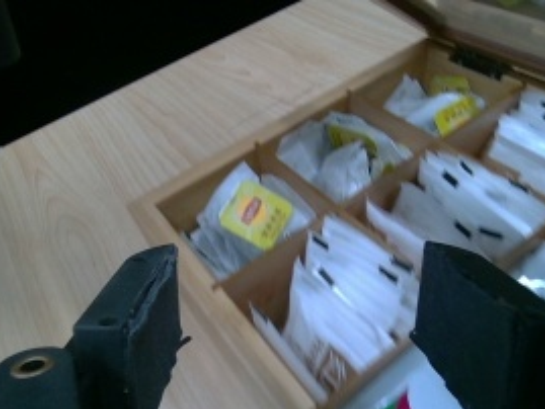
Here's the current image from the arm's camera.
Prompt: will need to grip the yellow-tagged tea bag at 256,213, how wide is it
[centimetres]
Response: Maybe 3.0 cm.

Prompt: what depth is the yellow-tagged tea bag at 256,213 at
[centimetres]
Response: 22.5 cm.

